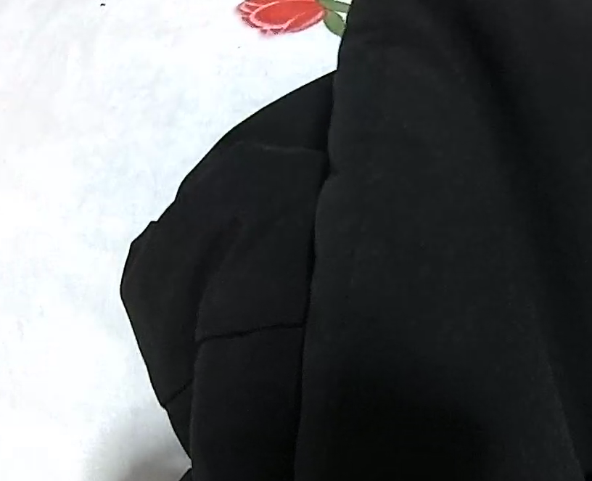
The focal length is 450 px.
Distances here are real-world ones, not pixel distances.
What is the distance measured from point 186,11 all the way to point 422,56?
18.4 cm

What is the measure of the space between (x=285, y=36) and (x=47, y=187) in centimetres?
13.9

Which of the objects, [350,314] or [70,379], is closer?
[350,314]

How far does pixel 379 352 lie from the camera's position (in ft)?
0.28

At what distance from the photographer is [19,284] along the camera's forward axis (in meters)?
0.16

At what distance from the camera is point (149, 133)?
193 mm

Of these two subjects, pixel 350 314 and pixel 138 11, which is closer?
pixel 350 314

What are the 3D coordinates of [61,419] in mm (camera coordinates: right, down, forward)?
(-89, 57, 137)

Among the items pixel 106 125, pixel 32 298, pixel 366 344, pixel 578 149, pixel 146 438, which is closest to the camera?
pixel 366 344

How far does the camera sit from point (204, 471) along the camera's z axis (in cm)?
9.1

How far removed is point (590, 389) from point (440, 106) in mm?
84

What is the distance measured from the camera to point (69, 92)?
0.21m

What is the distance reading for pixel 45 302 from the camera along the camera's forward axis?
0.16 metres

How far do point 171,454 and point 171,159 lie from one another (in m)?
0.12

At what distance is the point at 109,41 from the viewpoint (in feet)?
0.74

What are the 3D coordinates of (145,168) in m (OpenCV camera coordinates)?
(-0.065, -0.033, 0.184)

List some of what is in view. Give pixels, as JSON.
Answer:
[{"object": "rose-printed bedspread", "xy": [46, 62]}, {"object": "black garment", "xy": [552, 279]}]

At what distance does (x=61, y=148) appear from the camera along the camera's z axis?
7.47 inches
